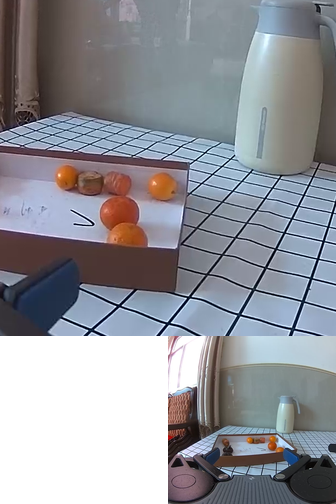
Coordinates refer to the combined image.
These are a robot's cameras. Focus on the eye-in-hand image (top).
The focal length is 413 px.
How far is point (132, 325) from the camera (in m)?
0.313
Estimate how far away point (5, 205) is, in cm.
46.4
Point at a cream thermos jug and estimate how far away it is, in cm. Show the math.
Location: (281, 87)
Edge pixels: (279, 175), (308, 0)
Span in pixels = √((308 − 279)² + (175 − 0)²) = 177 px
True span ≈ 27.5 cm
Distance = focal length × true span / span in pixels = 413 × 27.5 / 177 = 64.2 cm
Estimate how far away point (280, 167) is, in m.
0.643
